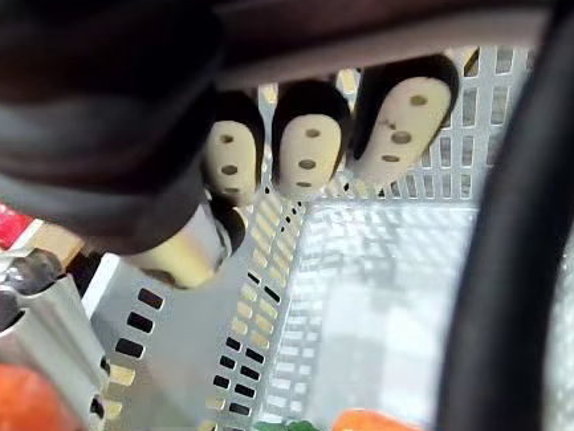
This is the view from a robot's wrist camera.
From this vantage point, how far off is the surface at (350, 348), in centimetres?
Depth: 34 cm.
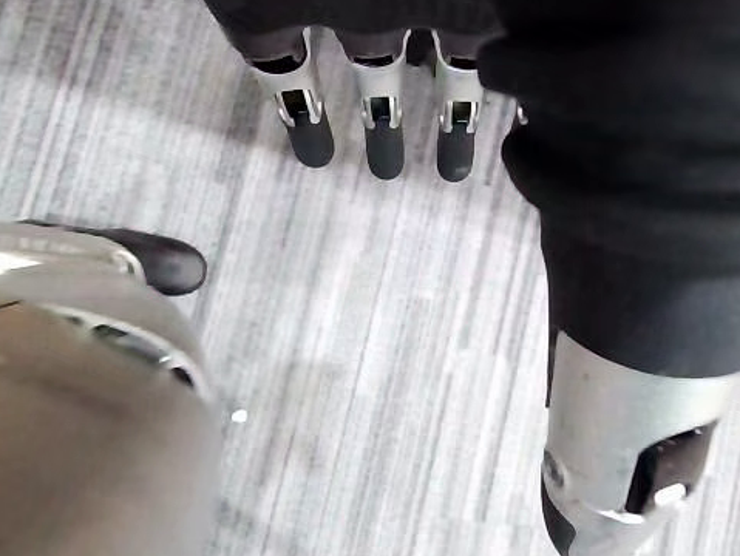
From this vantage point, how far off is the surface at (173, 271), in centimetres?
Depth: 54 cm.
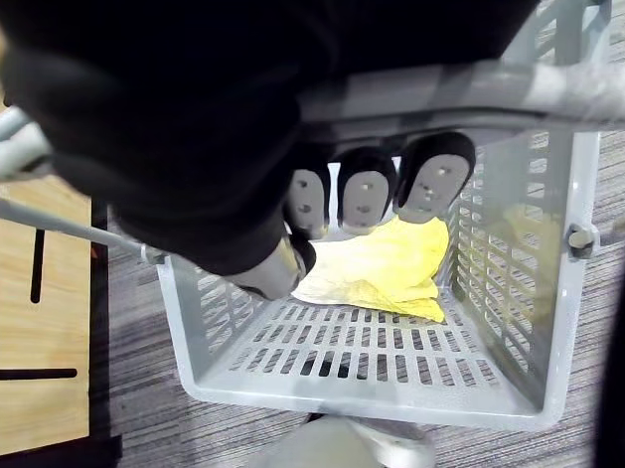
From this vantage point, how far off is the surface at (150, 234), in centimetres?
Depth: 7 cm.
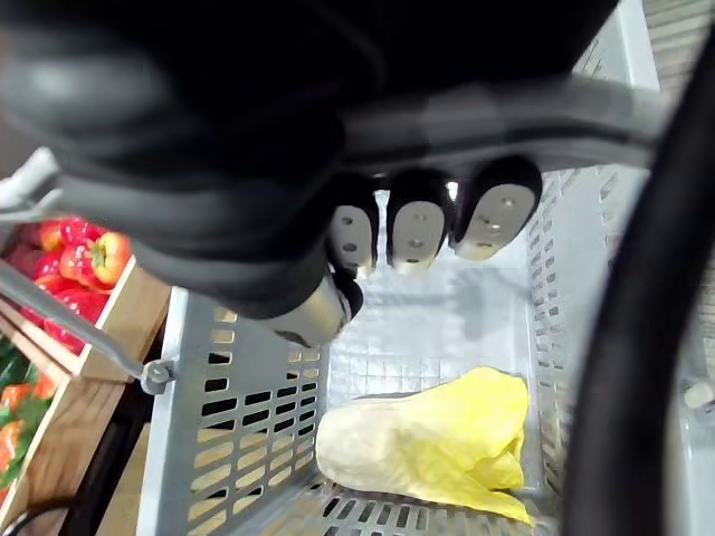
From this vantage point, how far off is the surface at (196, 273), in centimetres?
Depth: 7 cm.
